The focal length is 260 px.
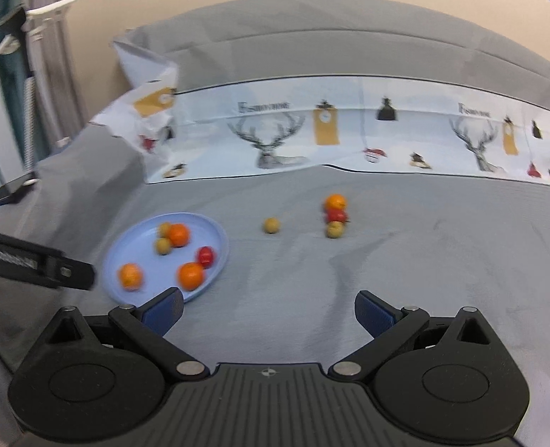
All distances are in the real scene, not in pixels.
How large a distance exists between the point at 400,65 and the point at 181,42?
58.5 centimetres

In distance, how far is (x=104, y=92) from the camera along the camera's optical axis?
0.803m

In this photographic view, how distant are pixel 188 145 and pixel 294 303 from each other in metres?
0.560

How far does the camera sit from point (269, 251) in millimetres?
401

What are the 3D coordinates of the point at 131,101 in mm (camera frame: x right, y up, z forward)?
(-367, 314, 558)

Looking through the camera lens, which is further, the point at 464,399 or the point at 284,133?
the point at 284,133

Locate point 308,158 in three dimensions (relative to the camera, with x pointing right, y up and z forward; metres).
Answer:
(0.081, 0.157, 0.621)

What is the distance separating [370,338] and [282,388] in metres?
0.261

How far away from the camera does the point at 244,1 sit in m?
0.516

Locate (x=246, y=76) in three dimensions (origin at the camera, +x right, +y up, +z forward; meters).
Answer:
(-0.072, 0.377, 0.609)

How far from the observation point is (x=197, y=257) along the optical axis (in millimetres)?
366

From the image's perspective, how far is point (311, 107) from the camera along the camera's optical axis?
0.637 m

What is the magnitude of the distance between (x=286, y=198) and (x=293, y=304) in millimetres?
235

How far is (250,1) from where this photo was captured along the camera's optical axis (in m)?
0.515

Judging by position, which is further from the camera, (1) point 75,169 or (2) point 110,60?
(2) point 110,60

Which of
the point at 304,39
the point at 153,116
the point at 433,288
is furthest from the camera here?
the point at 153,116

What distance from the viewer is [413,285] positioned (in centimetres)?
32.4

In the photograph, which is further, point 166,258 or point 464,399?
point 166,258

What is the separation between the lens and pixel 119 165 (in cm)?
47.9

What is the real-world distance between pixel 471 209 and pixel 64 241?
76.6cm

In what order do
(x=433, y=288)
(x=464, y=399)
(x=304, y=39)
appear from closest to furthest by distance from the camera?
(x=464, y=399) → (x=433, y=288) → (x=304, y=39)

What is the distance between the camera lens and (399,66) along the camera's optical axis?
0.553 metres

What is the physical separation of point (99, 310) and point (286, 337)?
0.266 m
